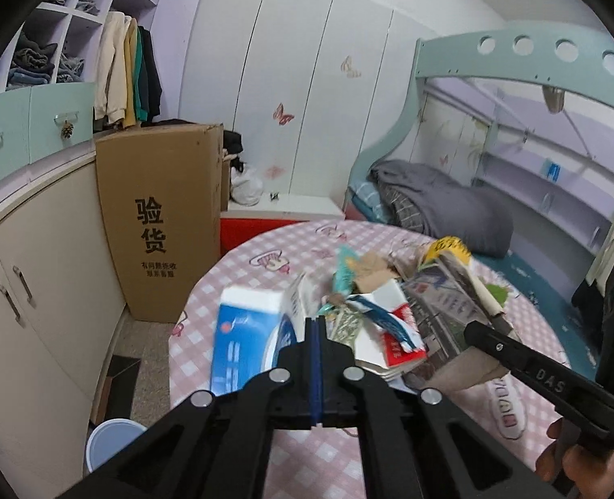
the folded newspaper at [439, 311] vs the tall cardboard box at [160, 218] farther: tall cardboard box
nearer the camera, the point at [278, 77] or the pink checked cloth at [310, 469]: pink checked cloth at [310, 469]
farther target (the point at [252, 395], the point at [243, 161]): point at [243, 161]
the point at [243, 118]/the point at [116, 214] closer to camera: point at [116, 214]
